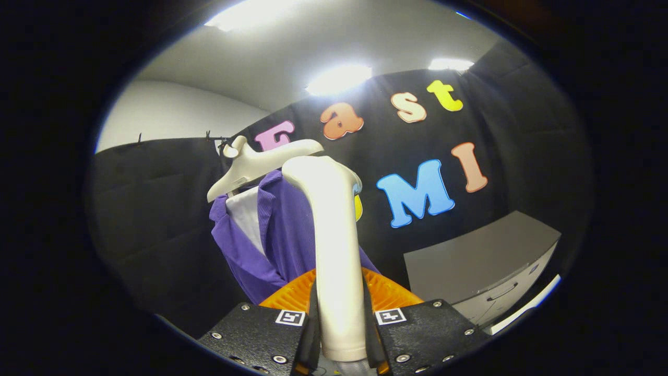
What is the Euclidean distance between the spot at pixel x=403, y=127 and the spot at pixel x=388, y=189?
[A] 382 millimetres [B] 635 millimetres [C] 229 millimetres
A
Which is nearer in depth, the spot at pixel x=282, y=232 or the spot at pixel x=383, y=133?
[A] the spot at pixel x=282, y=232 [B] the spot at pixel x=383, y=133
A
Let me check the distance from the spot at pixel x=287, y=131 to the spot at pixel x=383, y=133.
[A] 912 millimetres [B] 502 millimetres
B
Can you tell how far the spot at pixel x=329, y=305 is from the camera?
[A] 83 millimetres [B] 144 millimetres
A
